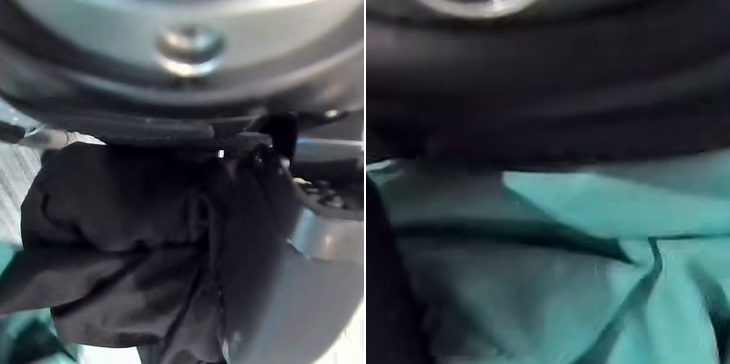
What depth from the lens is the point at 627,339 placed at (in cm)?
9.2

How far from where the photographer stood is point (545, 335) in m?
0.087

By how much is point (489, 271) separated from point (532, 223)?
0.012 m

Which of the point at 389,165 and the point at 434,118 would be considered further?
the point at 389,165

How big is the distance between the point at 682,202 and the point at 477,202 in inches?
1.39

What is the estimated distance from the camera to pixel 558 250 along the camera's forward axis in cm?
9.2

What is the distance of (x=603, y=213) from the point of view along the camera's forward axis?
0.085 m

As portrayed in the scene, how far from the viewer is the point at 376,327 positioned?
62 millimetres

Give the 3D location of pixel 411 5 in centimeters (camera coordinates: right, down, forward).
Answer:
(-1.4, -1.8, 4.9)

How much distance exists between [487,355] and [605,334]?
22mm

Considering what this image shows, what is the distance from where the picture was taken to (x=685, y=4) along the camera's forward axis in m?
0.055

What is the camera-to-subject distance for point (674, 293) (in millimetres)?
93

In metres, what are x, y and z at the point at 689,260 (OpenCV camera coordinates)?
(0.025, 0.014, 0.094)

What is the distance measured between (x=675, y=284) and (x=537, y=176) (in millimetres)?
33

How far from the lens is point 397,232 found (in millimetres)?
90

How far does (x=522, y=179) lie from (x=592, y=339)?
0.105 feet

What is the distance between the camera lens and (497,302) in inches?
3.45

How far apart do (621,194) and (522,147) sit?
2.1 cm

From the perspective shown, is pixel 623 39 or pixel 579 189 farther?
pixel 579 189

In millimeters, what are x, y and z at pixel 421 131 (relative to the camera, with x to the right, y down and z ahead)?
(-17, -7, 65)

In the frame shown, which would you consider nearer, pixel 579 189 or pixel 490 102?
pixel 490 102
